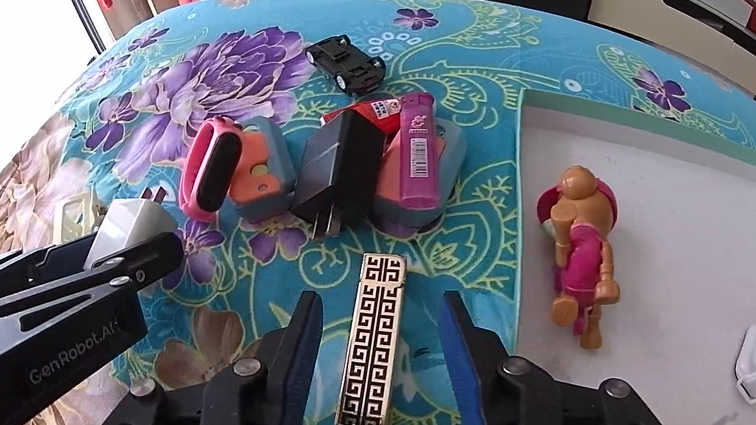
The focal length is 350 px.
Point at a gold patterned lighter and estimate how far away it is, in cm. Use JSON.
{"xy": [363, 408], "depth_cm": 12.1}
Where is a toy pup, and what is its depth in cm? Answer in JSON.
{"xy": [583, 203], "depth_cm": 13.7}
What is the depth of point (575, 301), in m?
0.118
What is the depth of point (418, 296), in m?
0.163
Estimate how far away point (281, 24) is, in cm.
32.7
